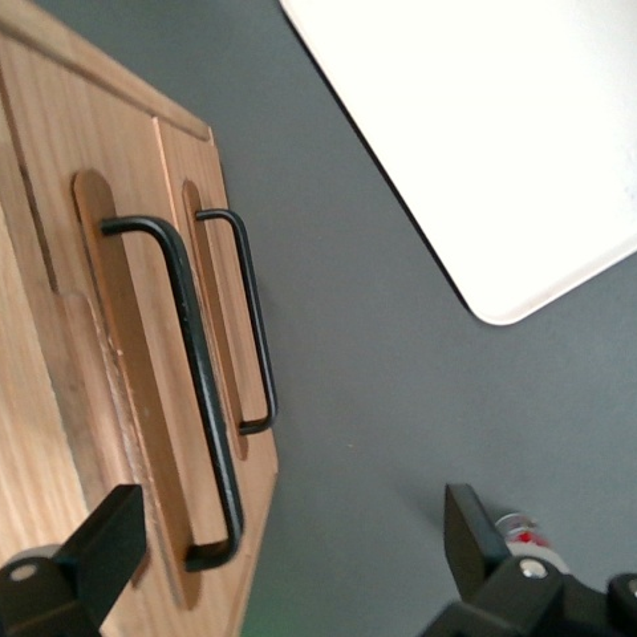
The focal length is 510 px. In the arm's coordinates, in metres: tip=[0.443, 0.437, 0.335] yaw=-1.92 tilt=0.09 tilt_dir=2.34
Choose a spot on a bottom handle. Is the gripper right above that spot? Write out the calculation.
Bottom handle: pixel (256, 320)
Where the gripper would land: (325, 299)
Gap right in the picture ≈ -0.044 m
Gap up in the picture ≈ 0.010 m, after correcting for the viewing angle (in raw pixels, the point is below the landing spot)
Picture right, in the arm's axes = (cos(yaw), sin(yaw)) = (cos(-1.92), sin(-1.92)) = (-0.342, -0.940)
Picture up, in the arm's axes = (-sin(yaw), cos(yaw)) = (0.940, -0.342)
Move = gap right × picture right + gap up × picture up = -0.044 × (-0.342, -0.940) + 0.010 × (0.940, -0.342) = (0.024, 0.038) m
New position = tip + move = (0.443, 0.437) + (0.024, 0.038) = (0.467, 0.475) m
Distance to move = √(0.024² + 0.038²) = 0.045 m
Lined up (within 0.02 m)? 0.045 ≥ 0.02, so no
